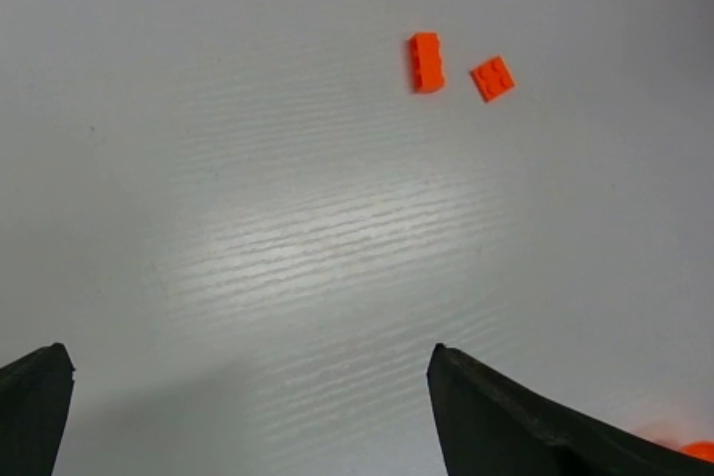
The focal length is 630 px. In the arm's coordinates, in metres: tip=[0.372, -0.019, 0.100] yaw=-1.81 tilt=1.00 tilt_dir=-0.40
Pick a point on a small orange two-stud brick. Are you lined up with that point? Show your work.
Small orange two-stud brick: pixel (426, 64)
Where the gripper would land if lowered vertically: (197, 361)
Offset right in the image ≈ 0.097 m
Offset up in the image ≈ 0.123 m
Image right, in the arm's axes = (cos(yaw), sin(yaw)) = (cos(-1.81), sin(-1.81)) = (-0.237, -0.972)
Image up, in the arm's axes = (-sin(yaw), cos(yaw)) = (0.972, -0.237)
Move = offset right × image right + offset up × image up = 0.097 × (-0.237, -0.972) + 0.123 × (0.972, -0.237) = (0.097, -0.123) m
New position = tip + move = (0.372, -0.019) + (0.097, -0.123) = (0.469, -0.142) m
Distance to move = √(0.097² + (-0.123)²) = 0.157 m
Lined up (within 0.02 m)? 0.157 ≥ 0.02, so no
